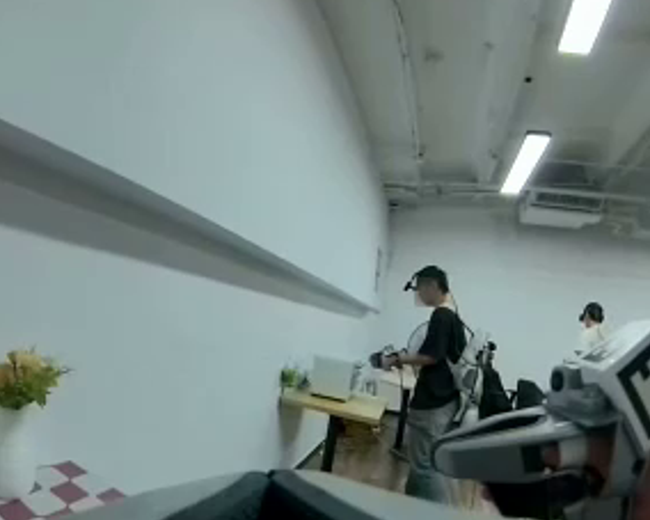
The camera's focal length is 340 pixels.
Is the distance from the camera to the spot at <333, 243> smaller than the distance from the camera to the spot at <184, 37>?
no

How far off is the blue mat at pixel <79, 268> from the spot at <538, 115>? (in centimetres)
not found

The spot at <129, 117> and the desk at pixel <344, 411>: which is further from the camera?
the desk at pixel <344, 411>

